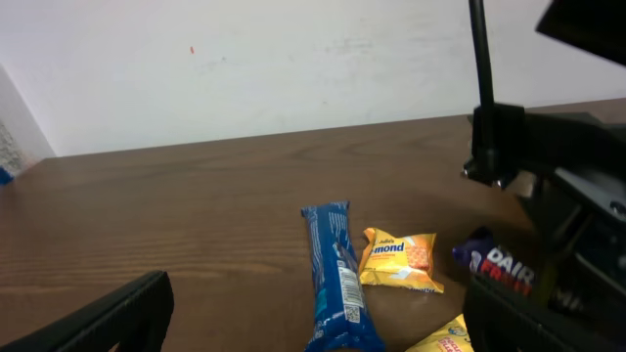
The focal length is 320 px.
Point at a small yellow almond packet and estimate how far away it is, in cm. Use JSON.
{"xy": [400, 259], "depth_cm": 27.7}
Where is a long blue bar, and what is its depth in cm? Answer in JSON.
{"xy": [335, 279], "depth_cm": 25.2}
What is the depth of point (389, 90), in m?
0.581
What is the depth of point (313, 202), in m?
0.410
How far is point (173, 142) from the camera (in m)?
0.639
